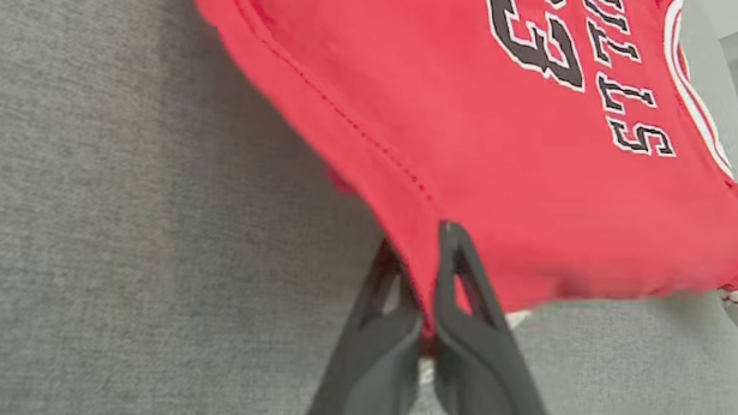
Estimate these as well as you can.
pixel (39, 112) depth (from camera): 13.1 cm.
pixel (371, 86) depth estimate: 18.6 cm.
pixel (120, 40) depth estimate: 14.5 cm.
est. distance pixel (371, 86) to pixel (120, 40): 7.3 cm.
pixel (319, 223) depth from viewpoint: 17.6 cm.
